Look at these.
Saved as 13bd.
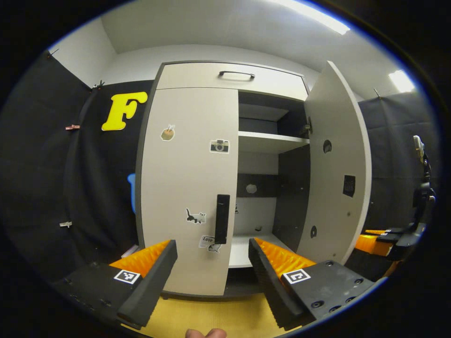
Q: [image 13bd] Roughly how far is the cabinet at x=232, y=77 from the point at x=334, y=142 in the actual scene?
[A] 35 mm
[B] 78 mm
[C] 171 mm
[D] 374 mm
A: D
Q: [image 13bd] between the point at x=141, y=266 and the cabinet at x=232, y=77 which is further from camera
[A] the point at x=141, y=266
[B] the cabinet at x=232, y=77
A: B
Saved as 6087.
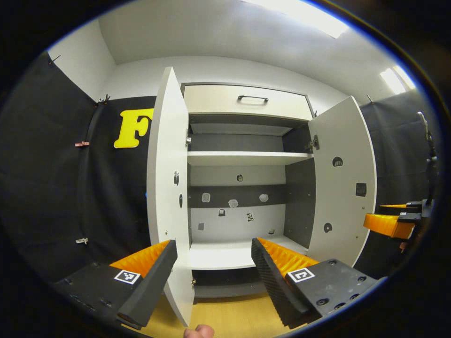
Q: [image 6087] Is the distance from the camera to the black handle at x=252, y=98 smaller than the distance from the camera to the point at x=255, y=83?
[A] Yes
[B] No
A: A
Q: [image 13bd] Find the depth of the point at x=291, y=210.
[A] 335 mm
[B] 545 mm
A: B
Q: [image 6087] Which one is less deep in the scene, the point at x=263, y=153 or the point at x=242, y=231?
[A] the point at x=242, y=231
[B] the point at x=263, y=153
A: B
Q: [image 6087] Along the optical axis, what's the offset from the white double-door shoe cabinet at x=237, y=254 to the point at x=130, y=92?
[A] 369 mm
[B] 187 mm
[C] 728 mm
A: A
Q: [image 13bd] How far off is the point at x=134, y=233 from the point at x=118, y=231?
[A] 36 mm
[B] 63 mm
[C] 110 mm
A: C
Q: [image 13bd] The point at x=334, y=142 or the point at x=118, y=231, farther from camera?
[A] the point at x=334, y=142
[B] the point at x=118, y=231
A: B
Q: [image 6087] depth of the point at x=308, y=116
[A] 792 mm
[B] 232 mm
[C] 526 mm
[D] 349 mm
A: C
